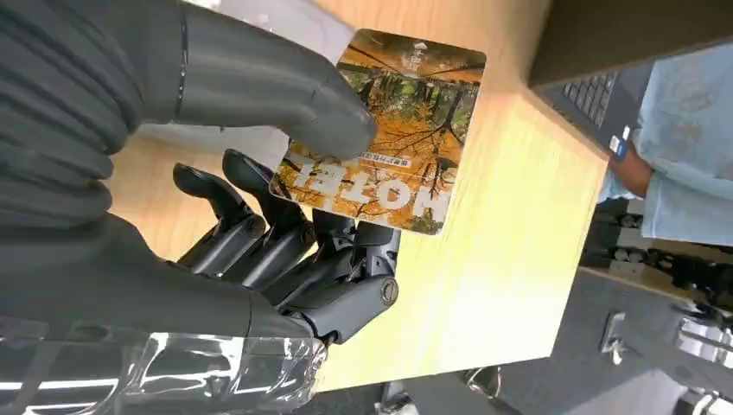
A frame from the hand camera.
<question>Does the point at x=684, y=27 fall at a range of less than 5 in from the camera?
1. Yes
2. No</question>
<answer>2</answer>
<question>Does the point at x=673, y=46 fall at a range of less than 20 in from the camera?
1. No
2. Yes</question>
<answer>2</answer>
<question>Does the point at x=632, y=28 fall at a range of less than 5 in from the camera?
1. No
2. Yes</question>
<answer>1</answer>
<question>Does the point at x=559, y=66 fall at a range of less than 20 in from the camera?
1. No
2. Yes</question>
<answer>2</answer>
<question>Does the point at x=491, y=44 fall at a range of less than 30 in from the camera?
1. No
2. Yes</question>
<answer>2</answer>
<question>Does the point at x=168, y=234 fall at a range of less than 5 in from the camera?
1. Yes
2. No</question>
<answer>2</answer>
